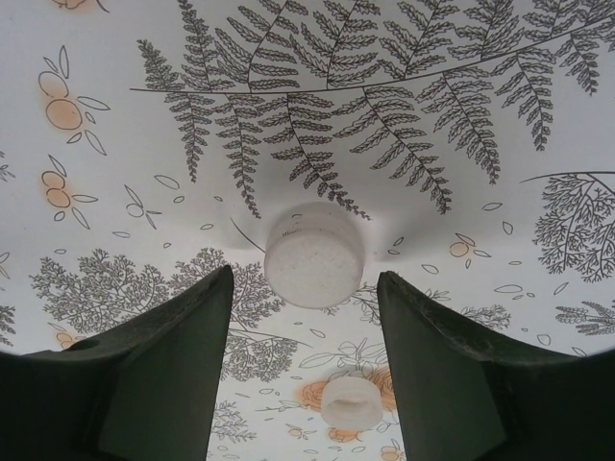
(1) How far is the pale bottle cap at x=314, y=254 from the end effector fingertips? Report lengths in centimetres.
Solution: 1.3 cm
